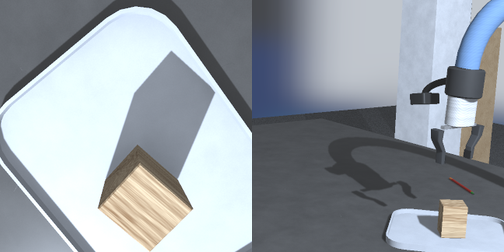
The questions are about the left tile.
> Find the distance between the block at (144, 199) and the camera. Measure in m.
0.199 metres
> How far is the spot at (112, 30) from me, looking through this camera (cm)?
25.0 centimetres
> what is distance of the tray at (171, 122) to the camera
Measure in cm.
25.9 centimetres
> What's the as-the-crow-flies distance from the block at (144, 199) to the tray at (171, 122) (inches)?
3.4 inches
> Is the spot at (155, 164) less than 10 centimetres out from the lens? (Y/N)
N
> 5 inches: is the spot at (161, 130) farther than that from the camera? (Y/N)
Y
